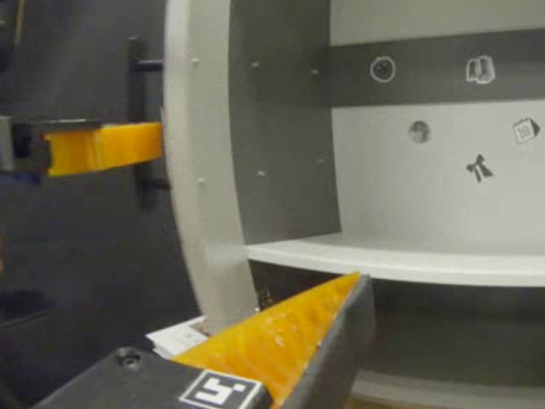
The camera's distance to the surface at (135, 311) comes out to 1.214 m.
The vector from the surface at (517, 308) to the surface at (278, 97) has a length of 0.553 m.
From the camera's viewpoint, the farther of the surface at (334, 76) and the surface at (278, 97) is the surface at (334, 76).
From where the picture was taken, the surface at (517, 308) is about 0.665 m away.
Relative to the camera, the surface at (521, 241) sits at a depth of 0.631 m.
